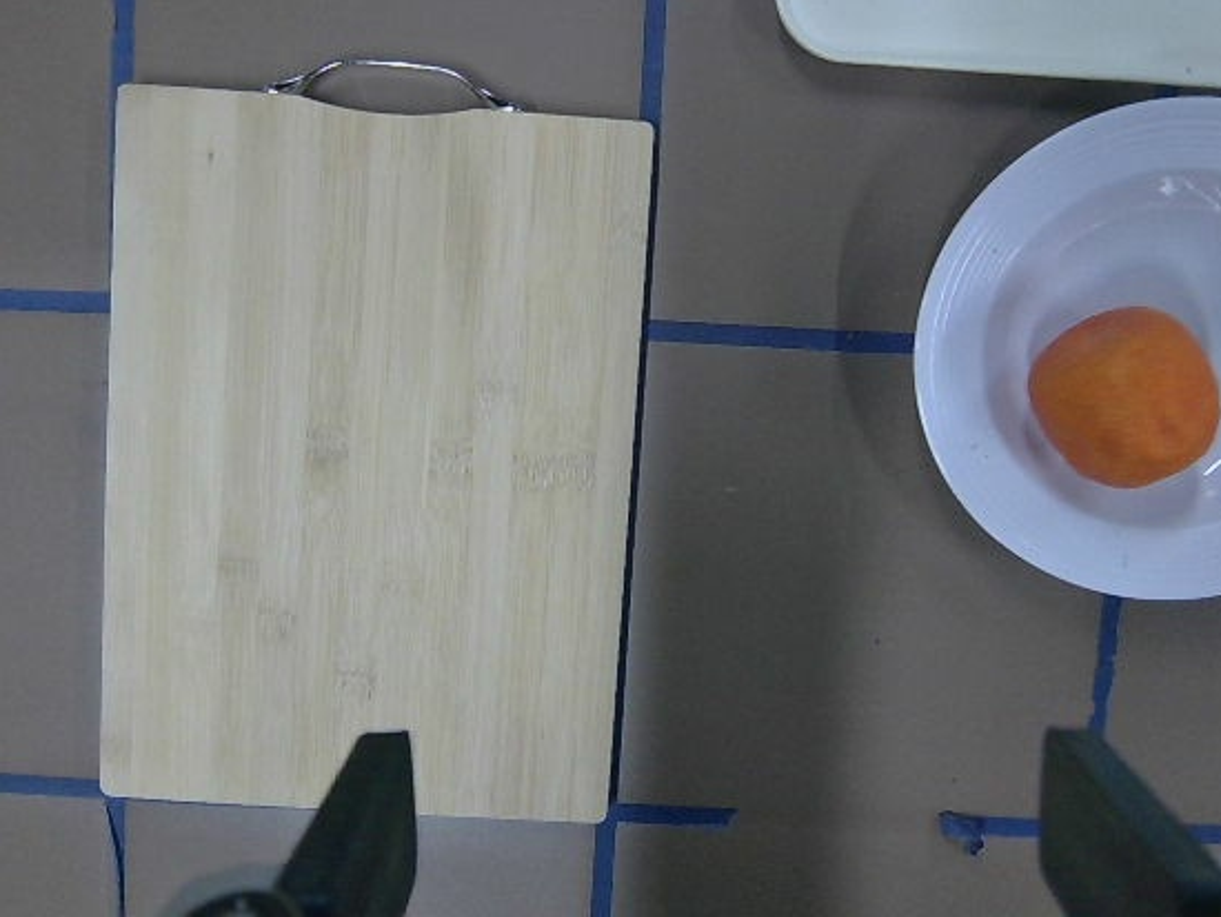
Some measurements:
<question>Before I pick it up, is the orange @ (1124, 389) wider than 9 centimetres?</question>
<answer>No.</answer>
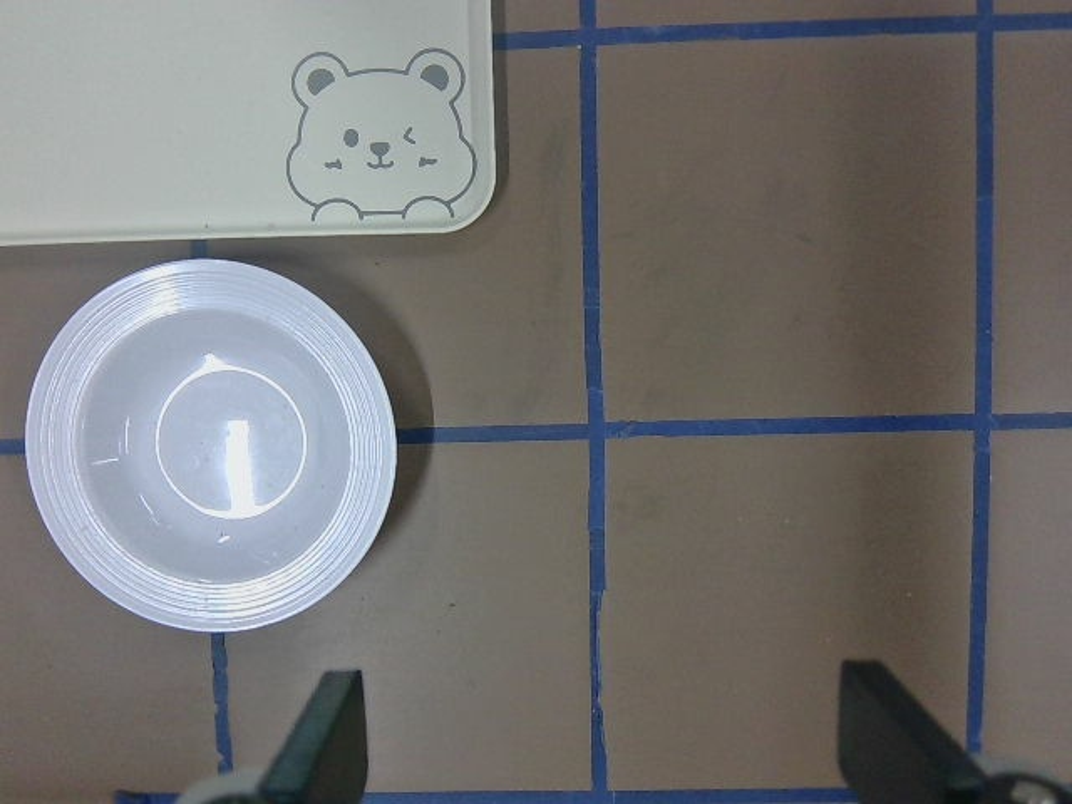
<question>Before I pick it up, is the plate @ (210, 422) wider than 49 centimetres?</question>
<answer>No.</answer>
